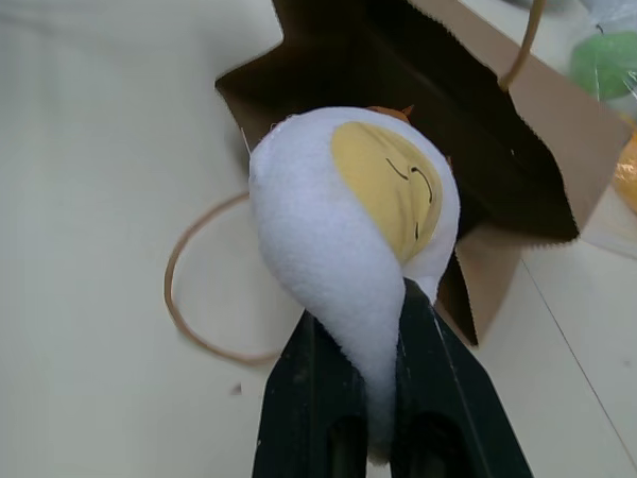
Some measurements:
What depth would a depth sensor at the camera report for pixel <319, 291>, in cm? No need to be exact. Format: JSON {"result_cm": 6}
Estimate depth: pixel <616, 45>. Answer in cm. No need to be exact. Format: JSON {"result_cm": 42}
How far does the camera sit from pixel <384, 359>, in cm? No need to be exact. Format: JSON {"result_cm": 6}
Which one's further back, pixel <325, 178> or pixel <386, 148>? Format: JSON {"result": "pixel <386, 148>"}
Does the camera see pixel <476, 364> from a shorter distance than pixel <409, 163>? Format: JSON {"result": true}
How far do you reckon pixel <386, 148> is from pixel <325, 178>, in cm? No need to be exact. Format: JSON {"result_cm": 3}
